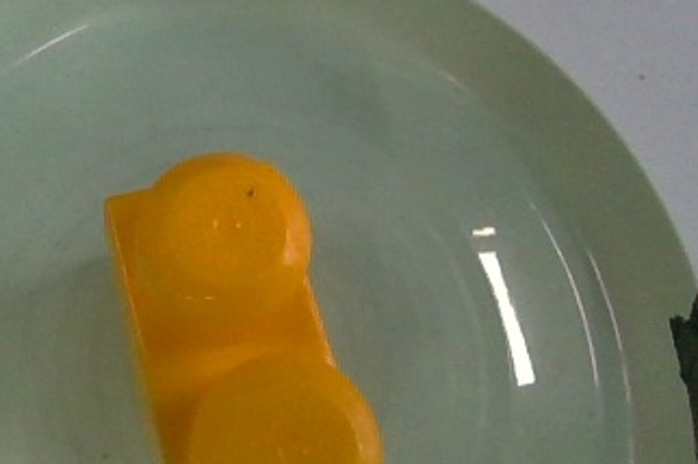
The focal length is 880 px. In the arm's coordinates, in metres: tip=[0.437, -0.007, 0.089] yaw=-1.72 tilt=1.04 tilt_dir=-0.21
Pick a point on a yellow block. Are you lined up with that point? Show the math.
Yellow block: at (246, 378)
Going straight down, the gripper lands at: (290, 373)
Error right in the image ≈ -0.006 m
Error up in the image ≈ 0.000 m
Image right, in the arm's axes = (cos(yaw), sin(yaw)) = (cos(-1.72), sin(-1.72)) = (-0.149, -0.989)
Image up, in the arm's axes = (-sin(yaw), cos(yaw)) = (0.989, -0.149)
Move = error right × image right + error up × image up = -0.006 × (-0.149, -0.989) + 0.000 × (0.989, -0.149) = (0.001, 0.006) m
New position = tip + move = (0.437, -0.007) + (0.001, 0.006) = (0.438, -0.001) m
Distance to move = √(0.001² + 0.006²) = 0.006 m
Lined up (within 0.02 m)? 0.006 < 0.02, so yes
